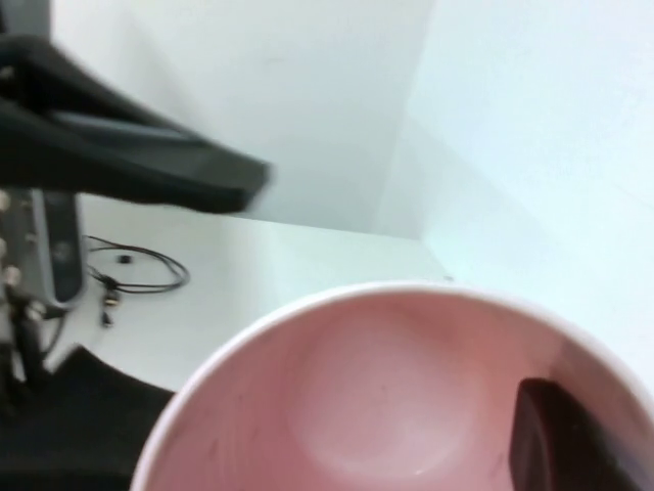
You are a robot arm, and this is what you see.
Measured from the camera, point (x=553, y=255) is 31.4 in away.
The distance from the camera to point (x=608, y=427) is 3.9 in.
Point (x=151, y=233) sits 40.4 in from the camera.
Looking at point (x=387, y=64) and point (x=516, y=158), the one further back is point (x=387, y=64).
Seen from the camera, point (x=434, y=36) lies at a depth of 44.4 in.
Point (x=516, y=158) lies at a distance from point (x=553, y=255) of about 6.4 in.
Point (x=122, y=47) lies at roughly 42.9 in from the camera.
